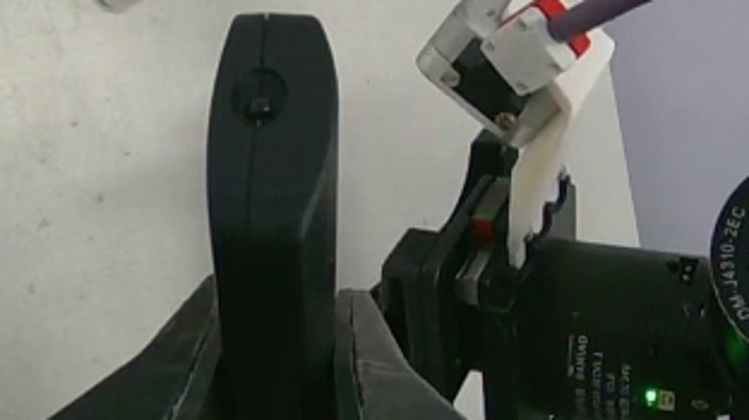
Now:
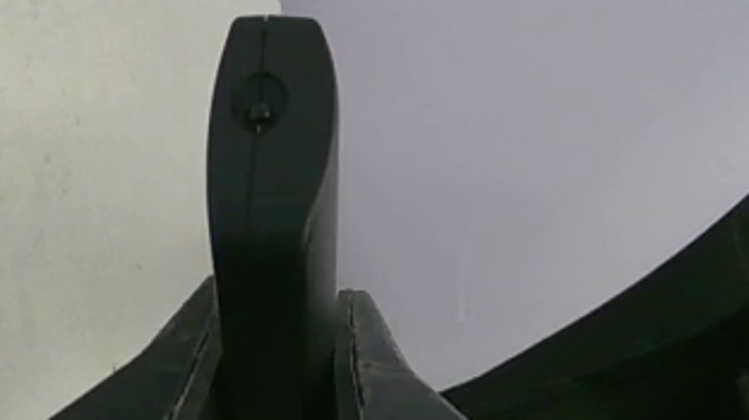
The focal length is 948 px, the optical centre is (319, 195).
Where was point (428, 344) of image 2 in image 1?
hidden
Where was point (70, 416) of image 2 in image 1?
on the gripper
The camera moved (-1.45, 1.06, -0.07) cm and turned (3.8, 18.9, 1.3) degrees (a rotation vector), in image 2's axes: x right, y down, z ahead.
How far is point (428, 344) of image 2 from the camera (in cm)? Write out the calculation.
In image 1: hidden, so can't triangulate
Depth by eye ≈ 85.8 cm
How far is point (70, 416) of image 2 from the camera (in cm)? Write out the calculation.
In image 1: it moves with the camera, so can't triangulate
Depth by eye ≈ 9.2 cm
